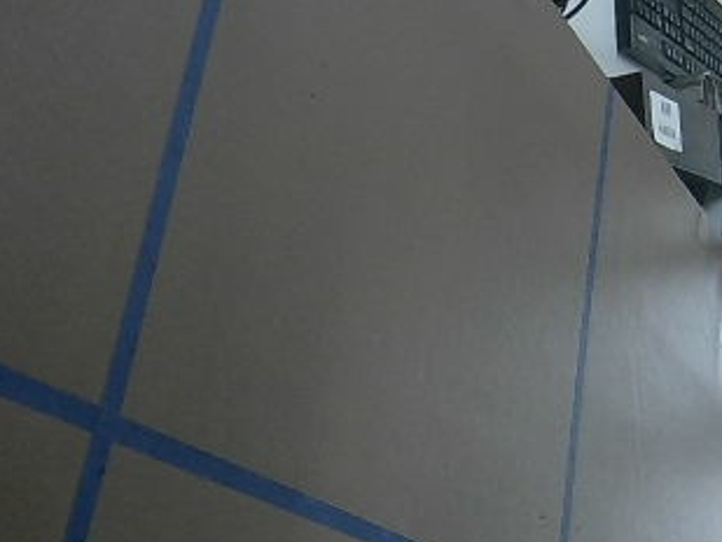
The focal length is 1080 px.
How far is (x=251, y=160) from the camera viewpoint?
18.70 inches

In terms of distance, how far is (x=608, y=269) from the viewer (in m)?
0.795

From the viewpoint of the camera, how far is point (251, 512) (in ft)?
1.487

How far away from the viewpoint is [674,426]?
0.877 m

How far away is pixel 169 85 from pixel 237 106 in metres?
0.040

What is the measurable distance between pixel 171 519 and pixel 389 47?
0.922ft

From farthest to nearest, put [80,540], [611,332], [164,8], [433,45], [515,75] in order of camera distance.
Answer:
[611,332] → [515,75] → [433,45] → [164,8] → [80,540]

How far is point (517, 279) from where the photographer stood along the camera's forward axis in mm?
675

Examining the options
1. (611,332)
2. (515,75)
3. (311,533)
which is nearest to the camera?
(311,533)

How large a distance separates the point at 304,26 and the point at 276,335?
149mm

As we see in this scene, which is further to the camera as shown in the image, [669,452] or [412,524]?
[669,452]

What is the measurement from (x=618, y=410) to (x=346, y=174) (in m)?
0.351

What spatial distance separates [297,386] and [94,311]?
0.396 feet

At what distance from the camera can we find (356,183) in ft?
1.774

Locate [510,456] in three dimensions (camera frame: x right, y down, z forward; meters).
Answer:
(0.089, 0.111, 0.646)

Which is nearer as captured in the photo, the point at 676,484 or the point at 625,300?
the point at 625,300

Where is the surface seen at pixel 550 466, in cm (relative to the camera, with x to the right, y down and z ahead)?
(12.1, 12.5, 68.9)

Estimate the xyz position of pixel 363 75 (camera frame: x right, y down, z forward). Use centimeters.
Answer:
(0.1, -9.9, 55.3)

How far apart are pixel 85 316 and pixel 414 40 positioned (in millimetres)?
282

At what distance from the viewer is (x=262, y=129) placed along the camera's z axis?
48.4 cm

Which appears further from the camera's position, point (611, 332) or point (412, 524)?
point (611, 332)

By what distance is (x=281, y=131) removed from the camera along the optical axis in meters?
0.495

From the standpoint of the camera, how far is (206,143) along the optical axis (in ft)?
1.488
